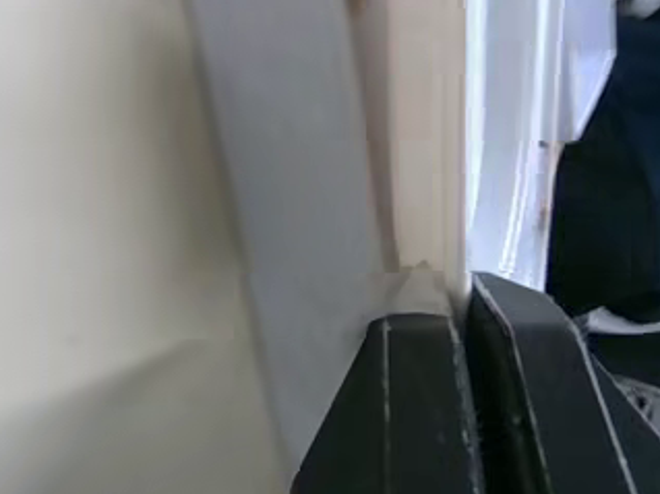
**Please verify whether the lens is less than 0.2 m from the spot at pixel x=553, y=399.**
Yep

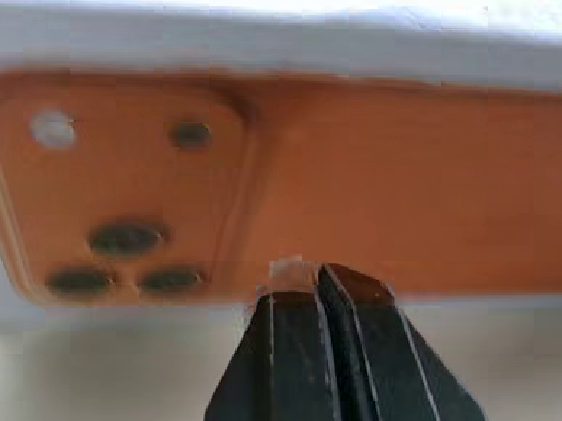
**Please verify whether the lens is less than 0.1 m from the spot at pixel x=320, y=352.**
Yep

